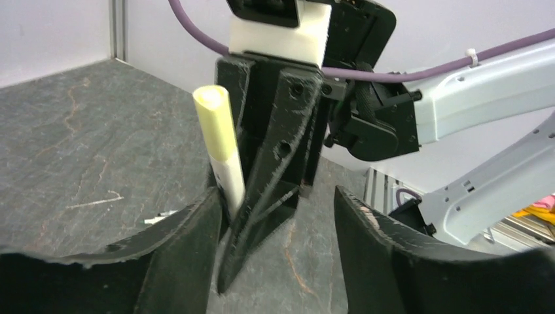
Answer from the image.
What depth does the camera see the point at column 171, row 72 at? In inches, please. 29.1
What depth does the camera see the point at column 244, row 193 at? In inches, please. 6.0
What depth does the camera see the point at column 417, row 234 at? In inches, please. 3.4
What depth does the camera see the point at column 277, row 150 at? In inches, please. 6.2
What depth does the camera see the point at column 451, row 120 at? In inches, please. 9.8
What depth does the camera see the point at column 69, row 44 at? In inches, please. 24.5
